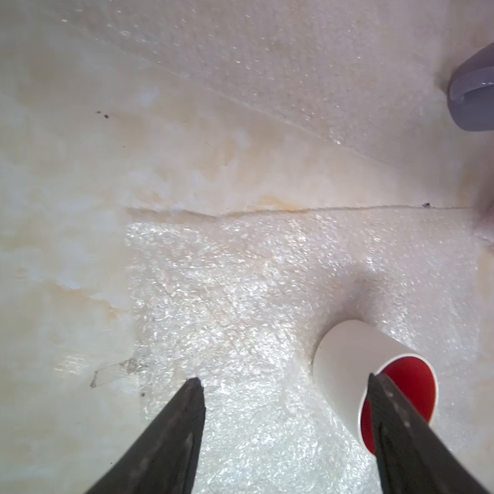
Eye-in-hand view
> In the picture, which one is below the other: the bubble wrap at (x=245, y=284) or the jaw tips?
The jaw tips
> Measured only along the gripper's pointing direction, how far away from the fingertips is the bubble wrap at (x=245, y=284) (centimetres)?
14.7 centimetres
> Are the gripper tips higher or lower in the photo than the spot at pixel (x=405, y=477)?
Higher
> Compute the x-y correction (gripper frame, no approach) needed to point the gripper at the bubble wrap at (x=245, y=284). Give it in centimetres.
Left by 3.2 centimetres, down by 5.8 centimetres
